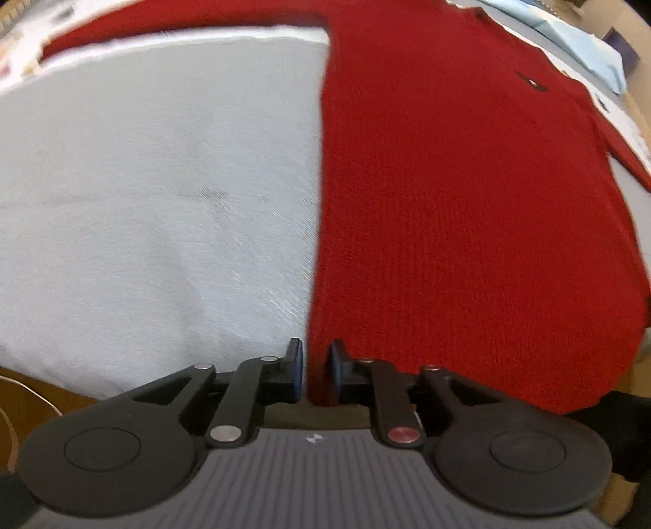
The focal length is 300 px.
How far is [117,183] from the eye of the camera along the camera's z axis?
0.519 feet

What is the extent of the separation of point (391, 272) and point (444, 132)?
0.409 feet

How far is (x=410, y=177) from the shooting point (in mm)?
178

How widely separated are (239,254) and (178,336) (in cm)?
5.5

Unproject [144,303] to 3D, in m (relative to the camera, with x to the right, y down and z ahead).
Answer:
(-0.093, 0.017, 0.144)

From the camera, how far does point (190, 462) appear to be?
0.048m

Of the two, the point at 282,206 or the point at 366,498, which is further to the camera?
the point at 282,206

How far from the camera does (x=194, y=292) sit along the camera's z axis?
150mm

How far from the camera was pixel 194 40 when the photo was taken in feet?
0.669

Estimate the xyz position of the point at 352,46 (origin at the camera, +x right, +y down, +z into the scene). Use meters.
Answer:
(0.032, -0.207, 0.220)

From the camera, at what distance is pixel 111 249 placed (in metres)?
0.148

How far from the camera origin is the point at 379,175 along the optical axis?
0.577 ft

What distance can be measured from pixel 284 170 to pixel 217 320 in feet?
0.317

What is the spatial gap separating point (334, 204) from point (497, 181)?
0.127 m

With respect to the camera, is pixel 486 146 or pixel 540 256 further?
pixel 486 146

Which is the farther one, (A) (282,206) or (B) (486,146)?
(B) (486,146)

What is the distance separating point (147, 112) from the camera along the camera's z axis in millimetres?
176

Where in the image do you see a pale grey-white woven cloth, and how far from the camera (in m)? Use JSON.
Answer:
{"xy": [154, 195], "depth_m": 0.160}

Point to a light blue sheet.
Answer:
(586, 44)

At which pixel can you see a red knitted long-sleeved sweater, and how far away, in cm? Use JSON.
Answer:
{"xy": [468, 203], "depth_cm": 17.9}
